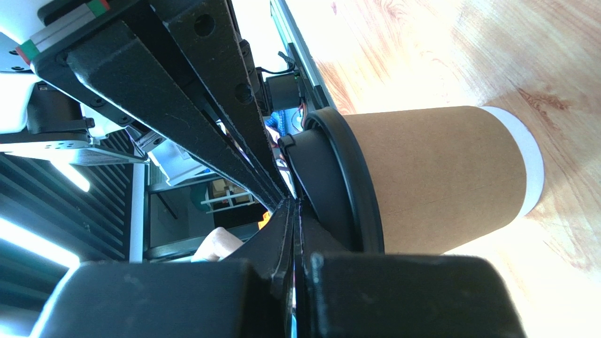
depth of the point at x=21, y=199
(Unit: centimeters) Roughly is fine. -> 288 cm
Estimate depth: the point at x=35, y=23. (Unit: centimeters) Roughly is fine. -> 9 cm
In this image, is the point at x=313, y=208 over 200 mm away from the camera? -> no
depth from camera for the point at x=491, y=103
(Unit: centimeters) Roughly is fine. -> 15 cm
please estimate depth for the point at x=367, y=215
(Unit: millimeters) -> 107 mm
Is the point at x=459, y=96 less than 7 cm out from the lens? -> no
